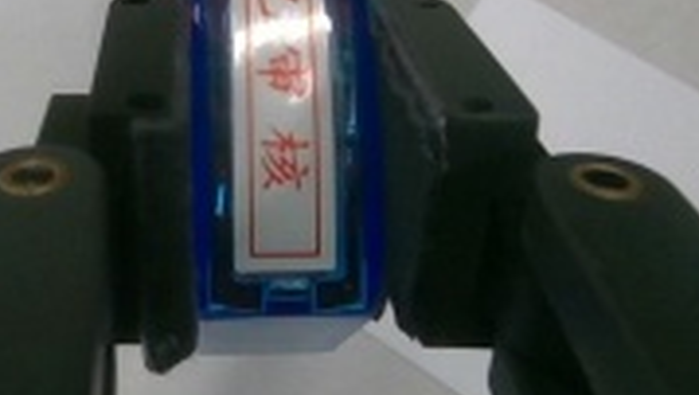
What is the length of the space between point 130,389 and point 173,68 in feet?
0.366

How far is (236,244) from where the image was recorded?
9.0 centimetres

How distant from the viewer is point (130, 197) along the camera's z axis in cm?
8.2

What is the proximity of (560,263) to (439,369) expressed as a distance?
12.3cm

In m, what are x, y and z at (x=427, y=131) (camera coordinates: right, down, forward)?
(0.007, -0.007, 0.087)

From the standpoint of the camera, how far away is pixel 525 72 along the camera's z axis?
228 millimetres

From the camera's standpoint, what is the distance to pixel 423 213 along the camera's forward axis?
3.48 inches

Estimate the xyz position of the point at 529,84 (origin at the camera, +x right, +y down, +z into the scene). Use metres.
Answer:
(0.045, -0.030, 0.227)

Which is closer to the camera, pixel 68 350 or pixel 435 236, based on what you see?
pixel 68 350

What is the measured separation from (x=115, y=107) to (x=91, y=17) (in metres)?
0.140

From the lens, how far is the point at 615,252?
74mm

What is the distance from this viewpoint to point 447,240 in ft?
0.293

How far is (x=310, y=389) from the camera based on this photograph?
18.7 cm

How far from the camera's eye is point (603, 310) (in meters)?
0.069

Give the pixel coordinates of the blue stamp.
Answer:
[279,134]

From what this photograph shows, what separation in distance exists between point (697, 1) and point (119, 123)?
0.211 m
